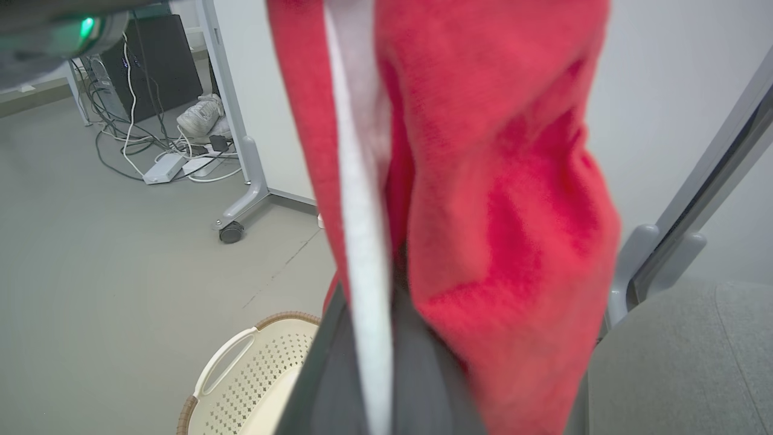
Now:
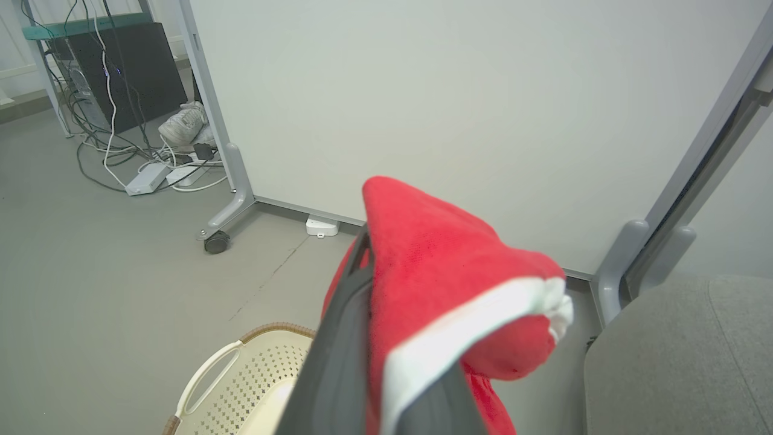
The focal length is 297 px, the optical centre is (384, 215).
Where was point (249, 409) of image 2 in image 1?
[260, 394]
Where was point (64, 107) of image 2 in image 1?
[84, 95]
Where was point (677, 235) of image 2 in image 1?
[687, 240]
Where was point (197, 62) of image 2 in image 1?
[217, 56]
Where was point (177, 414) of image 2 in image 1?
[195, 394]
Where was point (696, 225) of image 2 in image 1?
[706, 232]
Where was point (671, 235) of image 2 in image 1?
[682, 241]
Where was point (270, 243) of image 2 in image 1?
[283, 235]
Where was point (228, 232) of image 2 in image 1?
[242, 223]
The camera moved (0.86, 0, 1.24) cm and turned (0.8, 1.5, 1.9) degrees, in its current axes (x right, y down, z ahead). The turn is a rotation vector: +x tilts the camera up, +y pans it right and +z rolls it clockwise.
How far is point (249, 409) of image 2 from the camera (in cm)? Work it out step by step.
Match in image 1: (260, 394)
Lens distortion: small
Corrected for the turn = (260, 394) rotated by (-0.8, -1.5, -1.9) degrees = (256, 406)
Disparity in x = 256 − 249 = 7 px, too small to triangulate
Estimated depth ≈ 47.8 cm
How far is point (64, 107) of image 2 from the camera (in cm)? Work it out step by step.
Match in image 1: (84, 95)
Lens distortion: too large to triangulate
Estimated depth ≈ 143.8 cm
